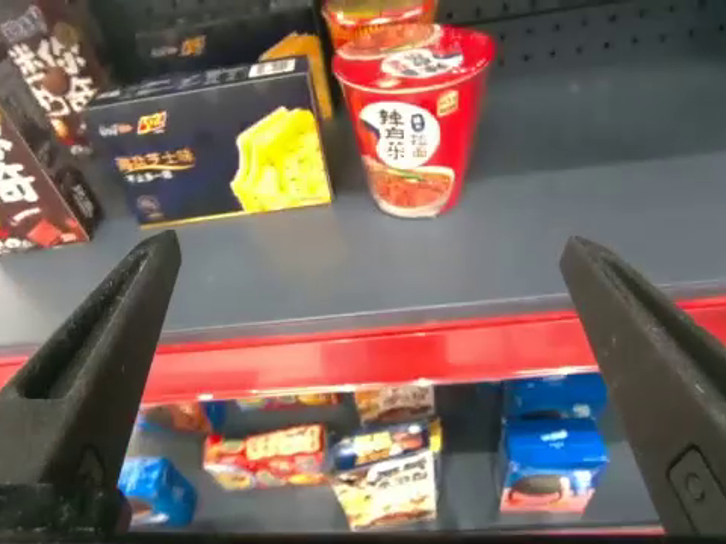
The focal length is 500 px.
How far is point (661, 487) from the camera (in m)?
0.087
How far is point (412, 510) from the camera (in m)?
0.574
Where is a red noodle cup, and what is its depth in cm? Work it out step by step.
Pixel: (410, 68)
Opposite edges: (348, 103), (474, 132)
Size in the image = √((474 - 348)² + (132 - 103)²) = 129 px
Physical size ≈ 7.9 cm
Distance from the camera = focal length · physical size / size in the image = 500 · 7.9 / 129 = 30.6 cm
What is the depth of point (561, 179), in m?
0.351
